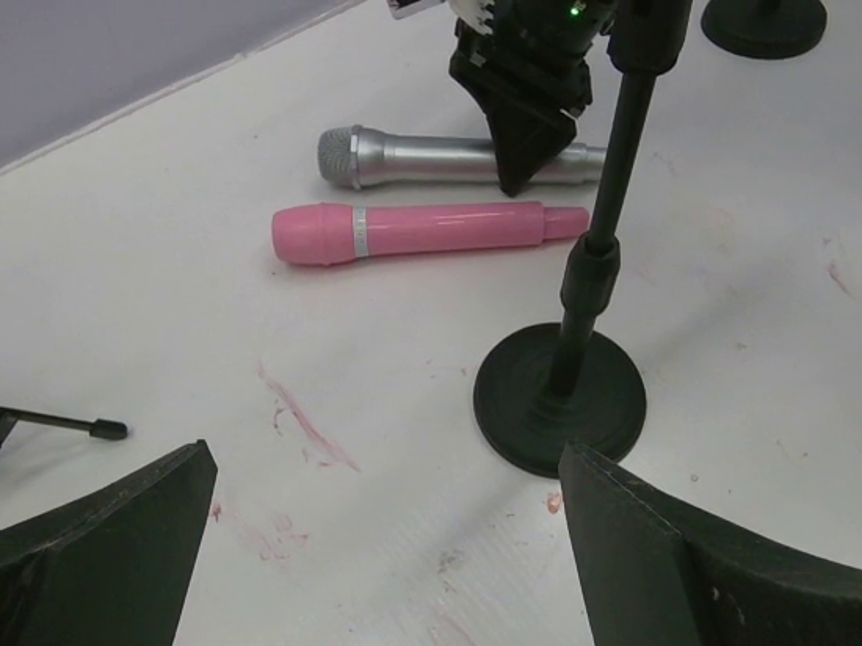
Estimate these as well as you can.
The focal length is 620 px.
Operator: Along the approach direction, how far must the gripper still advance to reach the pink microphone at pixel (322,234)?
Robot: It's 29.9 cm.
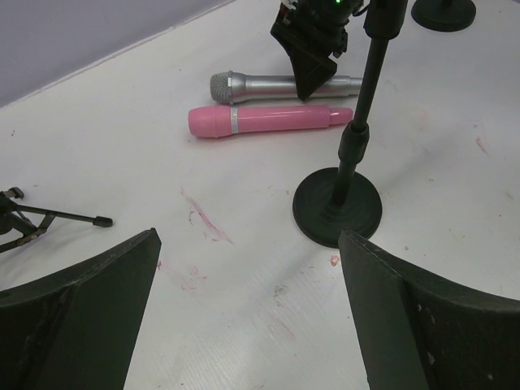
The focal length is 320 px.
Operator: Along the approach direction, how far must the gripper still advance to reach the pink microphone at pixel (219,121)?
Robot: It's 29.8 cm.
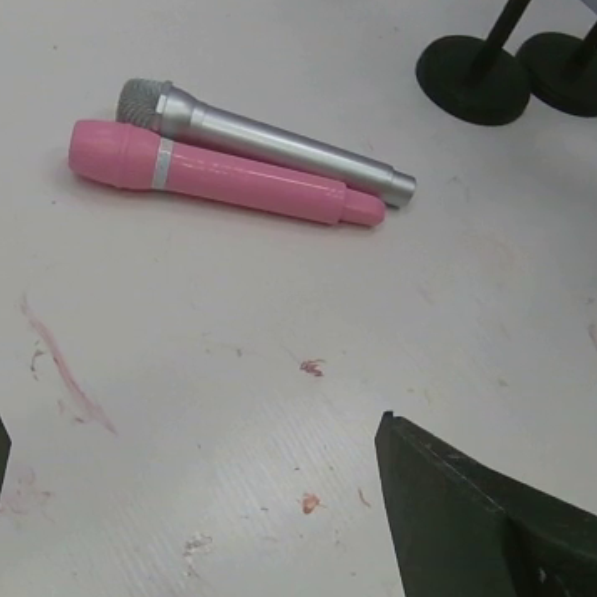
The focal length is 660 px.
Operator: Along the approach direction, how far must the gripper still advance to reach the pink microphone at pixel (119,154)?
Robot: It's 31.2 cm.
